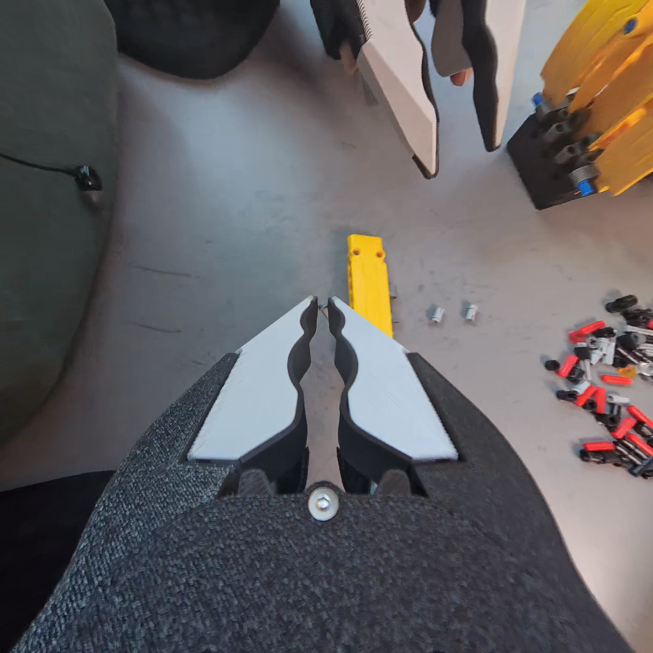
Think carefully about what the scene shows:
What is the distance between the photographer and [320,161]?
0.644 ft

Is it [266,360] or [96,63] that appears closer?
[266,360]

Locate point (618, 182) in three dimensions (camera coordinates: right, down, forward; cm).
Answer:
(16.1, -8.0, 15.1)

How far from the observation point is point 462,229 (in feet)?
0.625

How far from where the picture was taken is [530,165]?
188 millimetres

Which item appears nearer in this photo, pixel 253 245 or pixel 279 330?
pixel 279 330

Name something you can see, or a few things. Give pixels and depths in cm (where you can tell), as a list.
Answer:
- yellow flat panel (369, 283): 17.0 cm
- grey bench (212, 226): 18.6 cm
- tiny grey pin (321, 305)

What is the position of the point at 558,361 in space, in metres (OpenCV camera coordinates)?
(0.150, 0.023, 0.177)

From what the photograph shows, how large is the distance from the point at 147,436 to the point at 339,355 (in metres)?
0.066

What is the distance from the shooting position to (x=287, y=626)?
0.126 feet

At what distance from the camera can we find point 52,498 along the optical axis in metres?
0.141

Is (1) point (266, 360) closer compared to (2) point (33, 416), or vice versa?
(1) point (266, 360)

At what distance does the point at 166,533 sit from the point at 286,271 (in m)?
0.153

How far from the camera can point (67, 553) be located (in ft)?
0.440

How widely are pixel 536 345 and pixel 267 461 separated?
18.9cm

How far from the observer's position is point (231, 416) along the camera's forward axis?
7.3 cm

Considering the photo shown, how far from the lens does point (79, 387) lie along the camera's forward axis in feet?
0.545

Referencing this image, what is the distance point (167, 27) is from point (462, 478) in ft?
1.010
